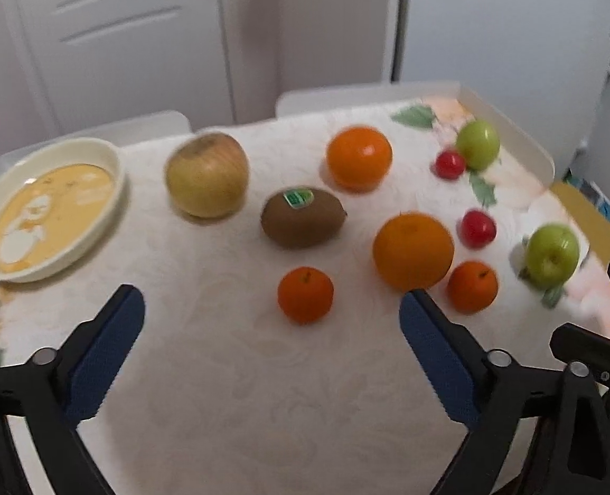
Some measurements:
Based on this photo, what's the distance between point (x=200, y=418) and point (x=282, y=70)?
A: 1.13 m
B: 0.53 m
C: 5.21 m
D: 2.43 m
A
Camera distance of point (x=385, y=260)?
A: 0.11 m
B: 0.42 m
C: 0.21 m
C
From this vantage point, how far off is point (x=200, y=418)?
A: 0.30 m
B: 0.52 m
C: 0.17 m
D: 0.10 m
C
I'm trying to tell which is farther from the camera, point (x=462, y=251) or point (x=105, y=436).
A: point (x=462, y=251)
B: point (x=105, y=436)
A
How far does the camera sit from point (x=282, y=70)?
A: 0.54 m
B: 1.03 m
B
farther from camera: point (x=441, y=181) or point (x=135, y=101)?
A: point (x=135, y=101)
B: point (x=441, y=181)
A
